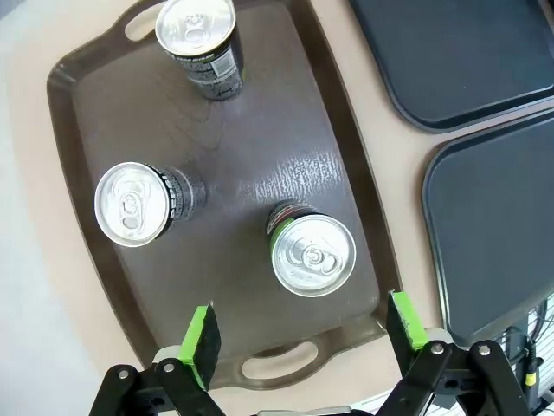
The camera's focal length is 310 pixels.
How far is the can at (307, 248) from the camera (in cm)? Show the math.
True size ≈ 5.0 cm
Edge pixels: (288, 288), (324, 215)
Size in pixels = sqrt((324 - 288)^2 + (288 - 215)^2) = 81 px
Depth = focal length * true size / size in pixels = 310 * 5.0 / 81 = 19.1 cm
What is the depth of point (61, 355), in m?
0.312
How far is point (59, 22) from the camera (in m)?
0.246
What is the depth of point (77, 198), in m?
0.266
